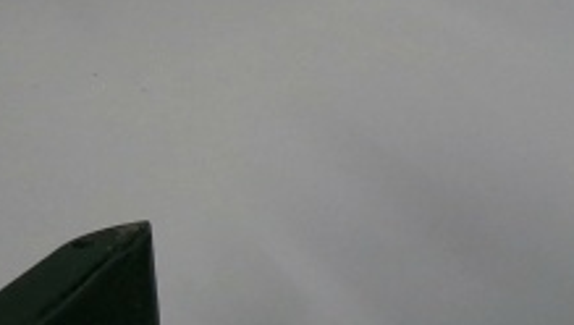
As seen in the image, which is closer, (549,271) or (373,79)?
(549,271)

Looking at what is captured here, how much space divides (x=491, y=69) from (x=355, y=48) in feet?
0.152

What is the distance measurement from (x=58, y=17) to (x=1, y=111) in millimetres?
53

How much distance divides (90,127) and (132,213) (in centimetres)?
4.3

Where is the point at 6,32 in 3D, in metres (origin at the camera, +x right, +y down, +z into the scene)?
(-0.109, -0.050, 0.245)

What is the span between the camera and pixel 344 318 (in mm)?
131

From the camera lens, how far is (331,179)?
15.9 centimetres

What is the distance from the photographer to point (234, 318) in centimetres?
13.8

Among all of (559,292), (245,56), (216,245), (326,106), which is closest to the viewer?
(559,292)

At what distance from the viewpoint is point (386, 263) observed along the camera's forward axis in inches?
5.42

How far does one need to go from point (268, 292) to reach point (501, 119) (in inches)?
3.23

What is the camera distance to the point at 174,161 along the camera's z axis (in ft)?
0.582

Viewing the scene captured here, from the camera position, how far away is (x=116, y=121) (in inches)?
7.67

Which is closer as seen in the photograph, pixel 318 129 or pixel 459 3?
pixel 318 129

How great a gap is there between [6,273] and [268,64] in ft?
0.328

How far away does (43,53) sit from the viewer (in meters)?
0.230

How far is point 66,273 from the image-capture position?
0.244 feet

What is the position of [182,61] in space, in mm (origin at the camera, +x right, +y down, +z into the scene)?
(-35, -35, 208)

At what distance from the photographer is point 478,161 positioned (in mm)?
151

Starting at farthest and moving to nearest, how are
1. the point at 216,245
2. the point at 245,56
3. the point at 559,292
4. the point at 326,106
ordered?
the point at 245,56
the point at 326,106
the point at 216,245
the point at 559,292

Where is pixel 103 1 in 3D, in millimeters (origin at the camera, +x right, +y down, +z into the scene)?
(-72, -65, 247)

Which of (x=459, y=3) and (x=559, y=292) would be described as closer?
(x=559, y=292)

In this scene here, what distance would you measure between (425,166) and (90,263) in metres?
0.101
